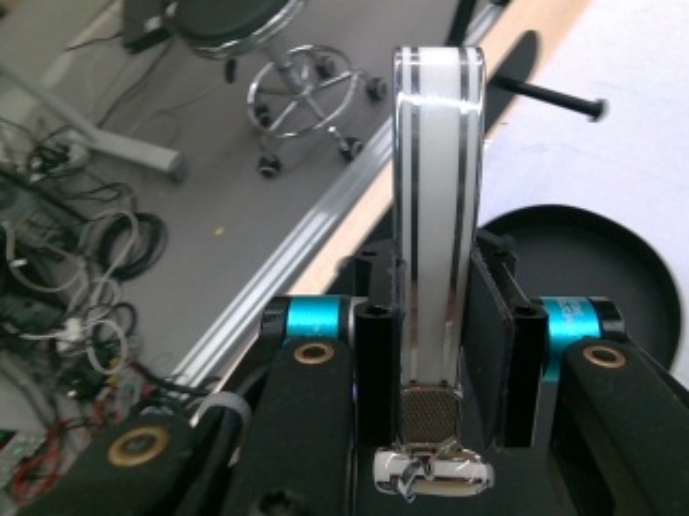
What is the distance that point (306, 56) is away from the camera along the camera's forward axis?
1371mm

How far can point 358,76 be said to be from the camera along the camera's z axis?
1284 millimetres

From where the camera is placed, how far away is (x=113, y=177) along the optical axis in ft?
5.29

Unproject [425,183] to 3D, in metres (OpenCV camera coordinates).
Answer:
(0.015, -0.014, 0.087)

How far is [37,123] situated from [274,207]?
1.16 m

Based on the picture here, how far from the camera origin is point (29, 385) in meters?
1.34

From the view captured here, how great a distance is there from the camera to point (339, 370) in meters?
0.07

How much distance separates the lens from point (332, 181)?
1.28 meters

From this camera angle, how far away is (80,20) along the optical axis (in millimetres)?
2117

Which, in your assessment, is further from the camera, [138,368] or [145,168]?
[145,168]

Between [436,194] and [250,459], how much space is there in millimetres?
56

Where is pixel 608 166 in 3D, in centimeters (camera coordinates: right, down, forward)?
(20.8, -7.2, 35.1)

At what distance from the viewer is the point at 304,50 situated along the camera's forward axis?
52.97 inches

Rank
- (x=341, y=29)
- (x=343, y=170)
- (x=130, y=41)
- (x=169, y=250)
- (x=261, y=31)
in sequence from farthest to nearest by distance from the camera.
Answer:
1. (x=130, y=41)
2. (x=341, y=29)
3. (x=169, y=250)
4. (x=343, y=170)
5. (x=261, y=31)

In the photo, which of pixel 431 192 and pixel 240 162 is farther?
pixel 240 162

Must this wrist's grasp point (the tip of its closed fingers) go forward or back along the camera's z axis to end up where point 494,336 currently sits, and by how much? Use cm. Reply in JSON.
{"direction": "back", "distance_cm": 3.3}

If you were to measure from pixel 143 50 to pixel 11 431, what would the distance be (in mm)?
1411

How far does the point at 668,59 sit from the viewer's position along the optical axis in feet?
1.22

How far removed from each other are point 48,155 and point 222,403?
6.487ft

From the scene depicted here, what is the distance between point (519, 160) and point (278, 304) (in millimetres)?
345

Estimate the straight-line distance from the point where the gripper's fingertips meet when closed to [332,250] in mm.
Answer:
322

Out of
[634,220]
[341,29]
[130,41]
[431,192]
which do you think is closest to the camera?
[431,192]

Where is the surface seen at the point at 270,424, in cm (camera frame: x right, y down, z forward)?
(-0.9, 2.0, 5.7)

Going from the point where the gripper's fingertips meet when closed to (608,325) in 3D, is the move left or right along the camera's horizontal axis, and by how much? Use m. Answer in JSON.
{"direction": "right", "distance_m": 0.025}

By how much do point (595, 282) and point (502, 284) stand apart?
0.27 m

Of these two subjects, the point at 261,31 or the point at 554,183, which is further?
the point at 261,31

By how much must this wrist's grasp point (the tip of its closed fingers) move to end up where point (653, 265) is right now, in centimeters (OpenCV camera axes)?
(18.7, -0.2, 18.3)
